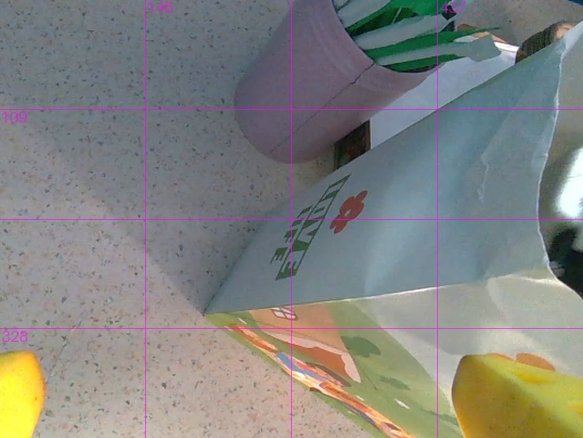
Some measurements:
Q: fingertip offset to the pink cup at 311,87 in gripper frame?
4.3 cm right / 2.3 cm up / 23.5 cm forward
